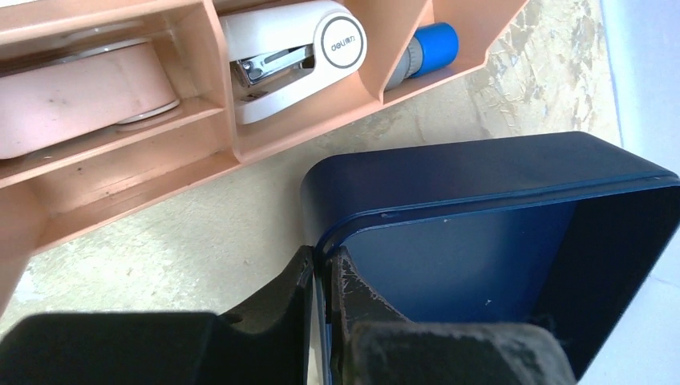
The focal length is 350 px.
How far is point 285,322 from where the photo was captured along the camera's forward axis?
0.07m

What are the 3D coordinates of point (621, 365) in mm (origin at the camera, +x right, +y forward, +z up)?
(540, 667, -331)

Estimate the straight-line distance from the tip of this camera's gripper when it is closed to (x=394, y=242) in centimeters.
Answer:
7.2

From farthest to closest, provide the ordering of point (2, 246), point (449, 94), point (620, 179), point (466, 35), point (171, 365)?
1. point (449, 94)
2. point (466, 35)
3. point (620, 179)
4. point (2, 246)
5. point (171, 365)

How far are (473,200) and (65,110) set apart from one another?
0.482 feet

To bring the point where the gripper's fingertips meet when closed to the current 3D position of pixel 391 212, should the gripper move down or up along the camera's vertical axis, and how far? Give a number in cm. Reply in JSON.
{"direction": "up", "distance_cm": 1.8}

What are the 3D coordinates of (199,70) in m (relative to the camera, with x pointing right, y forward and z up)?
(-0.055, 0.129, 0.047)

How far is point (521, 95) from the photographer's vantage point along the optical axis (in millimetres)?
307

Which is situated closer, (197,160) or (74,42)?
(74,42)

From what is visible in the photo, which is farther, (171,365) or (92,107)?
(92,107)

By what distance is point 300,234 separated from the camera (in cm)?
23.0

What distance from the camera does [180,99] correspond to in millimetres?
153

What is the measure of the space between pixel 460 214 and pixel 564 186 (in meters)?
0.05

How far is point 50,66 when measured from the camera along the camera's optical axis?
10.5 cm

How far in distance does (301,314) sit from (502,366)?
0.175 ft

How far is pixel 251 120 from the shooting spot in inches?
5.53

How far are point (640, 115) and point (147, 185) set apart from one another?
1.802ft

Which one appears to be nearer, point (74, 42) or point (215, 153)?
point (74, 42)

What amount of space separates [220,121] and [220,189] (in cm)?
6.3

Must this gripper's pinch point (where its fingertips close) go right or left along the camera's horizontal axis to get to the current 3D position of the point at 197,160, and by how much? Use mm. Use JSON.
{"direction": "left", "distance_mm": 64}

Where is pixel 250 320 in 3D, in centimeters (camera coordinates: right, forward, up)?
(-1.9, 7.1, -2.6)

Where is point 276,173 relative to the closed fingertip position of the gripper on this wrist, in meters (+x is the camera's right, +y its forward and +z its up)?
(-0.034, 0.060, 0.038)

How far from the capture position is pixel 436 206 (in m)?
0.14

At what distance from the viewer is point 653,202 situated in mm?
180

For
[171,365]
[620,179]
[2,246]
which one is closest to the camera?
[171,365]

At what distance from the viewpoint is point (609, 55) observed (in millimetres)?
369

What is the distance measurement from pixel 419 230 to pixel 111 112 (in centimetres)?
16.5
